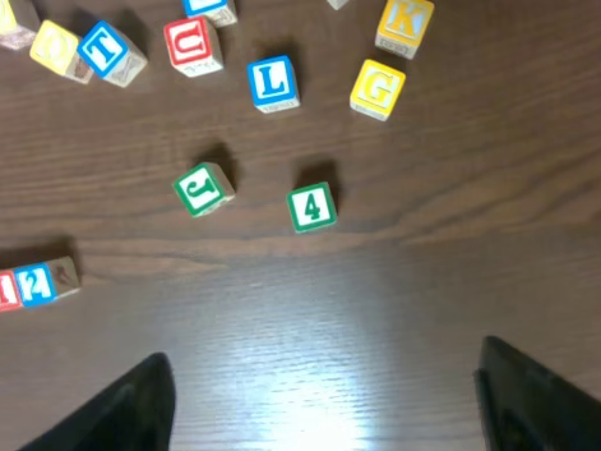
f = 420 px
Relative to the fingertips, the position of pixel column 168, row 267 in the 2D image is higher.
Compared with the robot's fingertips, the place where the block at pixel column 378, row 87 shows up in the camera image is higher.
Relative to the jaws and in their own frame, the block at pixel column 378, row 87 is 1.7 inches right, 1.6 inches up and 8.9 inches forward.
